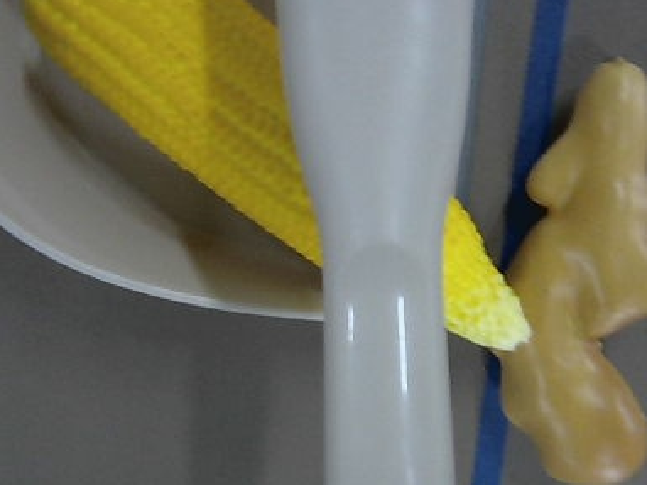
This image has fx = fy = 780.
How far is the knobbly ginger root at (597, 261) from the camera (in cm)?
24.3
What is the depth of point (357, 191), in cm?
13.6
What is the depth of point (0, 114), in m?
0.234
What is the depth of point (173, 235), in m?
0.259
